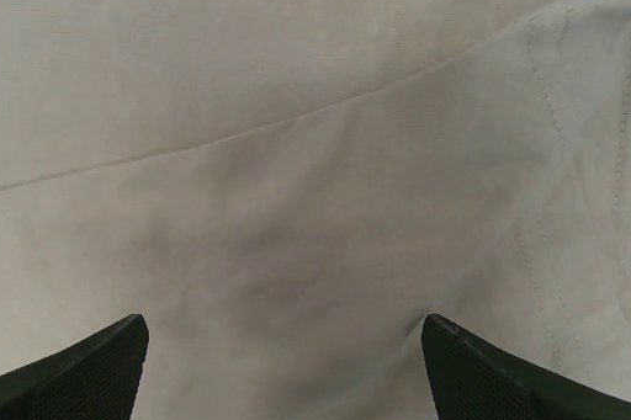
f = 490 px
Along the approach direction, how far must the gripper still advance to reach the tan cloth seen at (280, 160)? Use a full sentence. Looking down the gripper's axis, the fingertips are behind the tan cloth seen at (280, 160) by 1.8 in.
